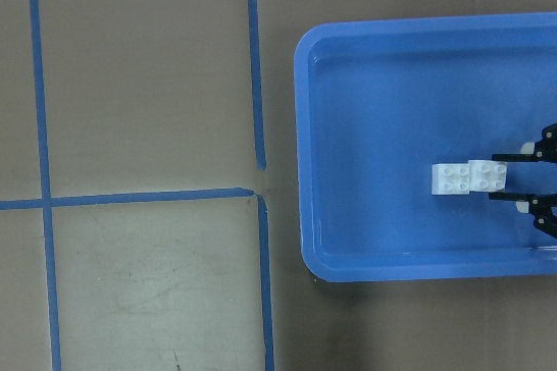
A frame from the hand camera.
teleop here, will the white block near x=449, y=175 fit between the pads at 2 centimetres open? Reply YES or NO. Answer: NO
